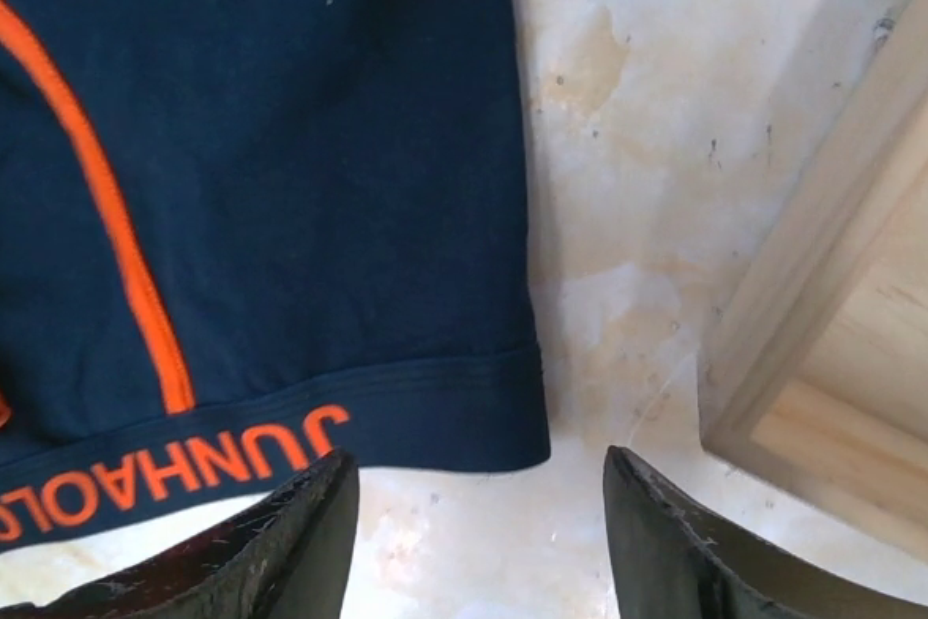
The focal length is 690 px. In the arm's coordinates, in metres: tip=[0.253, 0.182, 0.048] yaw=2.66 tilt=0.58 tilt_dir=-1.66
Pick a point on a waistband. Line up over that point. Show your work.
Waistband: at (445, 414)
Spot straight below the gripper: (504, 422)
Gap right in the picture ≈ -0.017 m
Gap up in the picture ≈ -0.001 m
Picture right, in the arm's axes = (cos(yaw), sin(yaw)) = (cos(2.66), sin(2.66)) = (-0.886, 0.463)
Picture up, in the arm's axes = (-sin(yaw), cos(yaw)) = (-0.463, -0.886)
Move = gap right × picture right + gap up × picture up = -0.017 × (-0.886, 0.463) + (-0.001) × (-0.463, -0.886) = (0.016, -0.007) m
Goal = tip + move = (0.253, 0.182) + (0.016, -0.007) = (0.269, 0.175) m
Distance to move = √(0.016² + (-0.007)²) = 0.017 m
Lined up already (within 0.02 m)? 0.017 < 0.02, so yes
